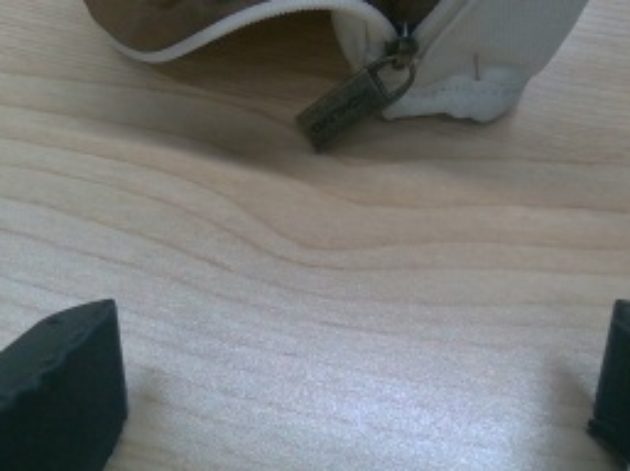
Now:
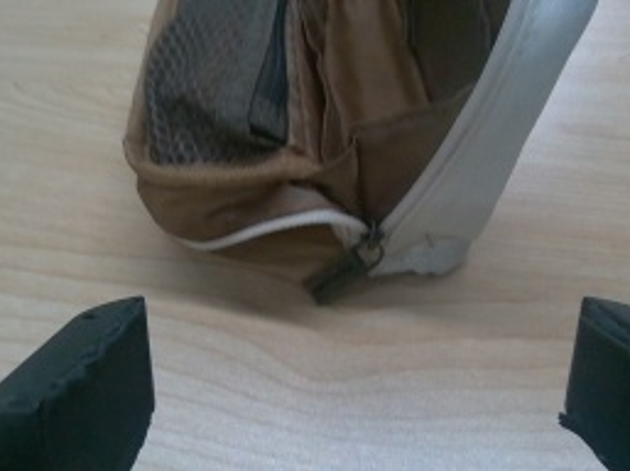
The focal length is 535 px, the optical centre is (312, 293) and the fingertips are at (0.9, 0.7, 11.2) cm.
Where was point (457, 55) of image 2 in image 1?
out of view
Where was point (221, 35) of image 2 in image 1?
out of view
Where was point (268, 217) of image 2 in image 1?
[250, 2]
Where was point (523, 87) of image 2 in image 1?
out of view
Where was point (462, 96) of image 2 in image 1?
out of view
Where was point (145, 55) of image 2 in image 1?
out of view
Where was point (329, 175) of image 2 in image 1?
out of view
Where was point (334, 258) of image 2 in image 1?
[343, 83]
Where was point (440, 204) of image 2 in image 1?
[497, 10]
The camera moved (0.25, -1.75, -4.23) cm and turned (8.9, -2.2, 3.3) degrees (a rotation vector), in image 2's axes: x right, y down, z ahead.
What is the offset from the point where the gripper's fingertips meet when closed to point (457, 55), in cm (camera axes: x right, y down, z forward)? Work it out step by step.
Same point in image 1: out of view, so can't triangulate
Depth ≈ 13.1 cm
Right of the camera = (x − centre x) × depth / focal length = (457 − 312) × 13.1 / 535 = 3.6 cm
Down from the camera = (y − centre y) × depth / focal length = (55 − 293) × 13.1 / 535 = -5.8 cm
Offset = (right, down, depth) − fingertips = (3.6, -5.8, 13.1) − (0.9, 0.7, 11.2) = (2.7, -6.5, 1.9) cm
Between the fingers? no
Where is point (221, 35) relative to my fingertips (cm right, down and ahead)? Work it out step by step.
Same point in image 1: out of view, so can't triangulate
Depth ≈ 15.6 cm
Right of the camera = (x − centre x) × depth / focal length = (221 − 312) × 15.6 / 535 = -2.7 cm
Down from the camera = (y − centre y) × depth / focal length = (35 − 293) × 15.6 / 535 = -7.5 cm
Offset = (right, down, depth) − fingertips = (-2.7, -7.5, 15.6) − (0.9, 0.7, 11.2) = (-3.6, -8.2, 4.4) cm
Between the fingers? no
